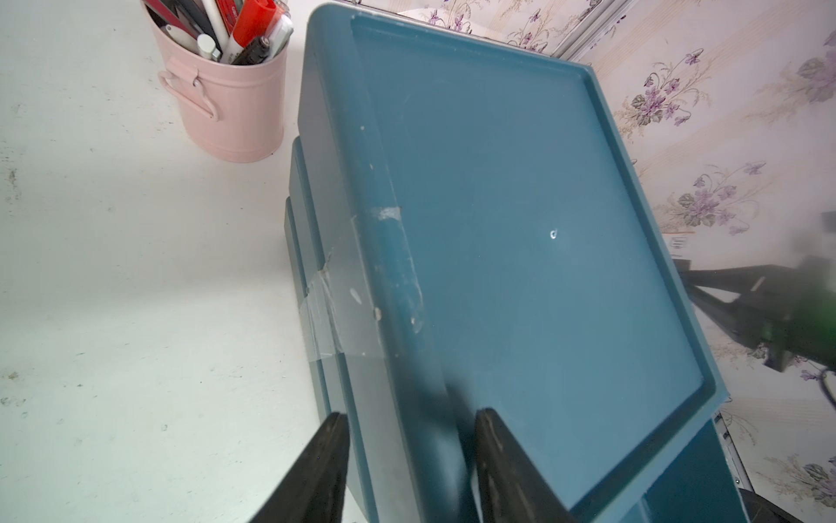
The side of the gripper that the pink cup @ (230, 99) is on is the left.
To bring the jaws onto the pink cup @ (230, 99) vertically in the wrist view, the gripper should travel 89mm up.
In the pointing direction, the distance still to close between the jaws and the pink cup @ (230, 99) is 195mm.
